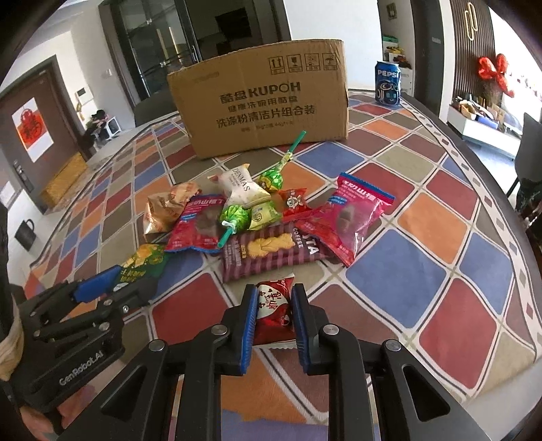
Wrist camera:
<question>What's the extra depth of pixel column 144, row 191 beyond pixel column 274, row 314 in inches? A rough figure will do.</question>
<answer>approximately 8 inches</answer>
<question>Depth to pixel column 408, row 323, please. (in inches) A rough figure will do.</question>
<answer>approximately 4 inches</answer>
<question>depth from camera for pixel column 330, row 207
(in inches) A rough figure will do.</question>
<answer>approximately 6 inches</answer>
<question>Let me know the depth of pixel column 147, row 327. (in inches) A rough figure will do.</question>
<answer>approximately 6 inches</answer>
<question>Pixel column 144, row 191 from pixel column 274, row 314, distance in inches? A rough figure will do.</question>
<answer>approximately 12 inches</answer>
